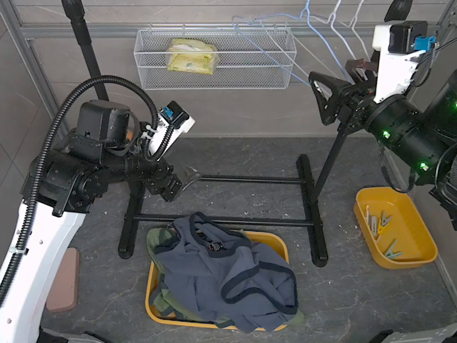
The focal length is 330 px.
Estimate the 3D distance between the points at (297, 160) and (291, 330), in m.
0.555
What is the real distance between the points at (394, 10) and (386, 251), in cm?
65.4
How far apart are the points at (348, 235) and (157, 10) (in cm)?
85.0
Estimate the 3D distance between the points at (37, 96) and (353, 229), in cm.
108.5
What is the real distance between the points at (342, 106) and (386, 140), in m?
0.069
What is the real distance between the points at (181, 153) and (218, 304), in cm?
60.8
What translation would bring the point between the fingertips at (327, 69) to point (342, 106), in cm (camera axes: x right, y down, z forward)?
-0.4, 6.8, -6.3
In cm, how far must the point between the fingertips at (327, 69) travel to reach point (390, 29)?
12.3
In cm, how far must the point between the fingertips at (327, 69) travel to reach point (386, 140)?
14.5
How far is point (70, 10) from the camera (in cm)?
57.9
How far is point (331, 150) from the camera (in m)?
0.845
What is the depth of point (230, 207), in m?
1.047
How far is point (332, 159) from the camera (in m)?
0.862
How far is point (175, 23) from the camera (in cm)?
93.1
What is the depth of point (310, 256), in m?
0.936
